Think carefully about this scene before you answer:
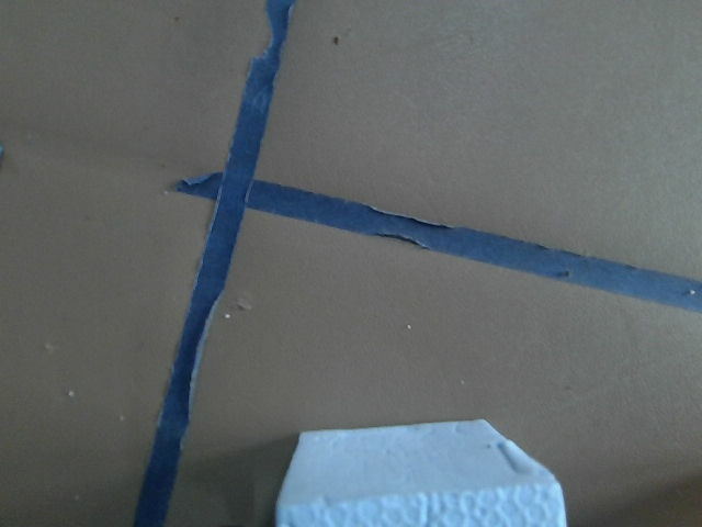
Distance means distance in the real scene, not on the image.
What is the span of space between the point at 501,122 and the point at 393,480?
0.389 feet

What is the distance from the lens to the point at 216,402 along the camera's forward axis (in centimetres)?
16.4

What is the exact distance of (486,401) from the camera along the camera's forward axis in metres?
0.164

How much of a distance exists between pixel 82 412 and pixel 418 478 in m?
0.113

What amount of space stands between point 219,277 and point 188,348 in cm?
2.5

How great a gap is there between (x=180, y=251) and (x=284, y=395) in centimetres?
5.8

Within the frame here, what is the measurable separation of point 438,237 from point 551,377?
0.191 ft

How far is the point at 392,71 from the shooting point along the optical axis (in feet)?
0.563

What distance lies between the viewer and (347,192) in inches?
6.64

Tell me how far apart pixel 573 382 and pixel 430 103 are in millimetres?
103

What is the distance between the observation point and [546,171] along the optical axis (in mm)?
170

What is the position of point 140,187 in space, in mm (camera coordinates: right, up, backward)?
(-70, 25, -169)

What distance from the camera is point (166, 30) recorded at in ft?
0.565

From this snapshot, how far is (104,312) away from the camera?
166 mm

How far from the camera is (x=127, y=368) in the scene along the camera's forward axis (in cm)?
16.5

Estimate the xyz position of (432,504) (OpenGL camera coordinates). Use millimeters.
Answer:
(16, -50, -104)

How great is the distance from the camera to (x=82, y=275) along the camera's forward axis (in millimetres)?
167

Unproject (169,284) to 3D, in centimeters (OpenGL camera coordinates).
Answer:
(-6.0, -0.8, -16.6)
